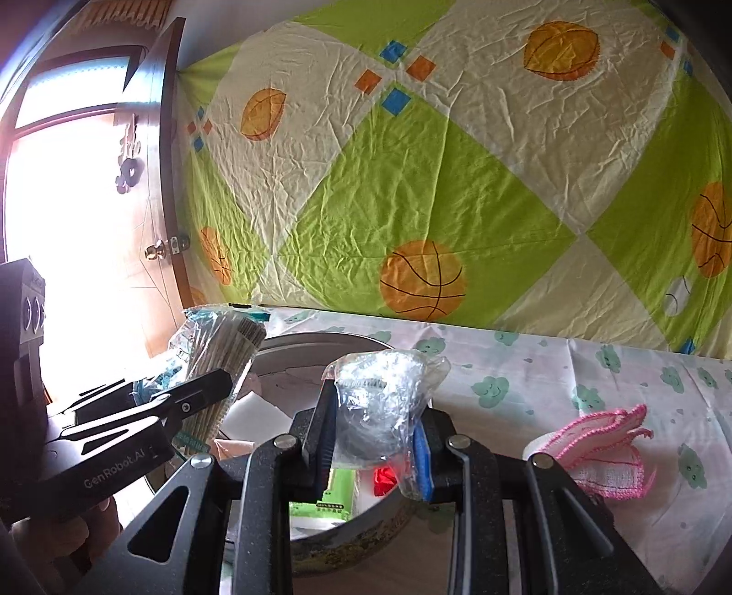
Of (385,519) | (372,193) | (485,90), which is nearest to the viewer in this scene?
(385,519)

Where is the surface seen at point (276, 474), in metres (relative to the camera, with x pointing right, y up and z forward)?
(-0.024, -0.040, 0.060)

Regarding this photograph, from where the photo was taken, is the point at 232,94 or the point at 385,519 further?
the point at 232,94

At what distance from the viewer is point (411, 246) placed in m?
0.420

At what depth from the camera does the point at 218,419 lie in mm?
144

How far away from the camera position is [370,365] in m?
0.112

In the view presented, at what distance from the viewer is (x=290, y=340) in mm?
343

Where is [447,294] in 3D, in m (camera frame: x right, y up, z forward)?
(0.123, 0.032, 0.434)

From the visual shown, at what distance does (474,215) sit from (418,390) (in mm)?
332

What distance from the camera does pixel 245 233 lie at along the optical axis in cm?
57.7

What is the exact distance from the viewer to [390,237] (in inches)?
16.82

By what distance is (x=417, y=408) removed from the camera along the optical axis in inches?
3.72

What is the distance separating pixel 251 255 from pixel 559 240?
1.981ft

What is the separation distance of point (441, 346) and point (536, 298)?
0.550ft

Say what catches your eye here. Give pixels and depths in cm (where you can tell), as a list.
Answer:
- crumpled clear bag [380, 392]
- bench [549, 366]: 31.5 cm

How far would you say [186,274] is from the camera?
73.9 cm

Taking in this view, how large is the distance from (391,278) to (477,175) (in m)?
0.216

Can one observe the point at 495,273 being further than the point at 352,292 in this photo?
No
